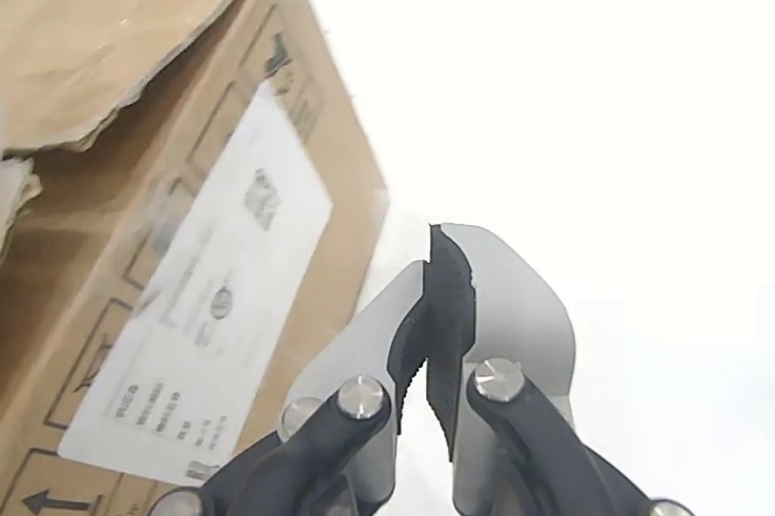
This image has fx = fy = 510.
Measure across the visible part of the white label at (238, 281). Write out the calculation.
True size ~ 13.0 cm
Edges: (131, 473), (308, 156)
Size in the image = sqrt((308 - 131)**2 + (473 - 156)**2) = 363 px
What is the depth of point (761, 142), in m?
0.288
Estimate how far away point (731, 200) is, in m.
0.276
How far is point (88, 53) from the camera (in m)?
0.149
